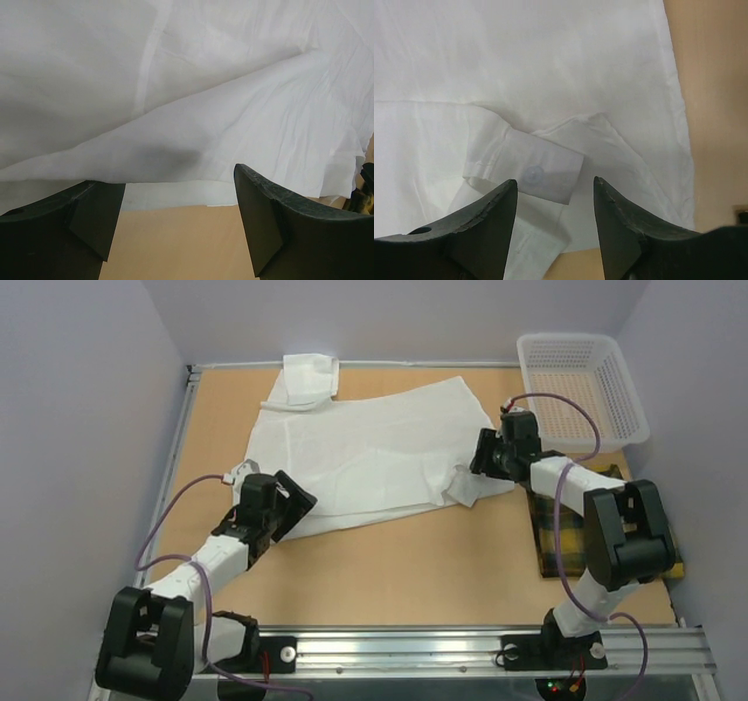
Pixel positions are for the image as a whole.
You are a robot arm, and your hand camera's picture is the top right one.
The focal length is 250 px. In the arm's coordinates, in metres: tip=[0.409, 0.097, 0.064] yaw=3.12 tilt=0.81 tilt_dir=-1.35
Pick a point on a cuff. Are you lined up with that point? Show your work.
Cuff: at (543, 170)
Spot straight below the gripper: (562, 178)
Error right in the picture ≈ -0.013 m
Error up in the picture ≈ 0.006 m
Picture right, in the arm's axes = (cos(yaw), sin(yaw)) = (cos(3.12), sin(3.12)) = (-1.000, 0.022)
Picture up, in the arm's axes = (-sin(yaw), cos(yaw)) = (-0.022, -1.000)
Move = error right · picture right + error up · picture up = -0.013 · (-1.000, 0.022) + 0.006 · (-0.022, -1.000) = (0.013, -0.006) m
Goal = tip + move = (0.409, 0.097) + (0.013, -0.006) = (0.422, 0.091) m
Length of the move = √(0.013² + (-0.006)²) = 0.014 m
Lined up (within 0.02 m)? 0.014 < 0.02, so yes
